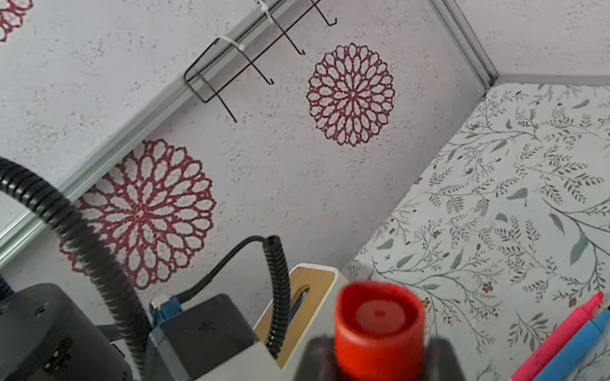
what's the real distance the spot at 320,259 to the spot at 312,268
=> Approximately 0.123 metres.
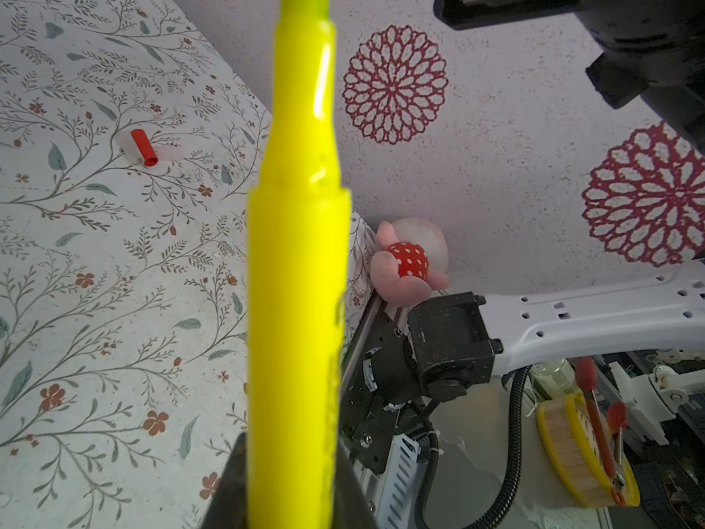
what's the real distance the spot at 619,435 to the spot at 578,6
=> Approximately 0.827 metres.
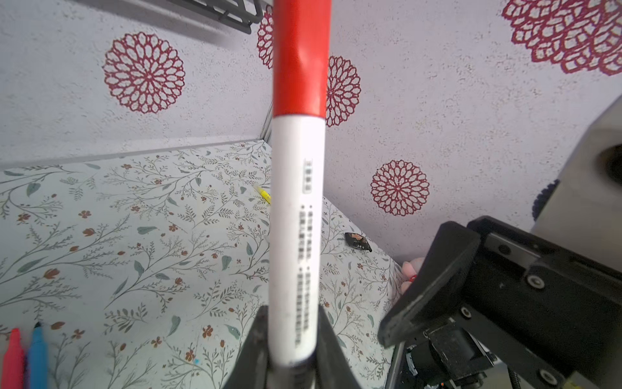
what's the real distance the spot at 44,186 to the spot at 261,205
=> Approximately 0.421 metres.
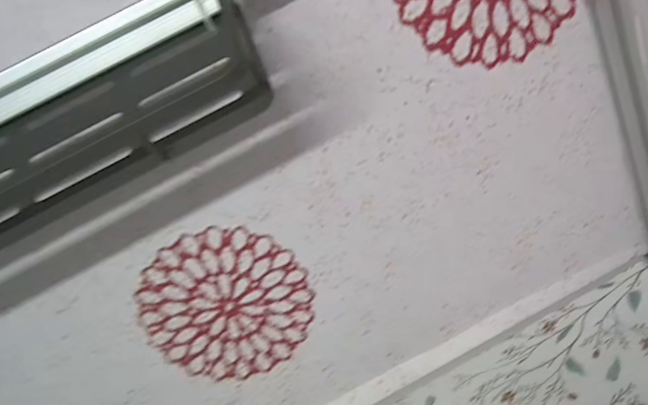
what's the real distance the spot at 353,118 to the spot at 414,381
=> Approximately 0.271 metres.
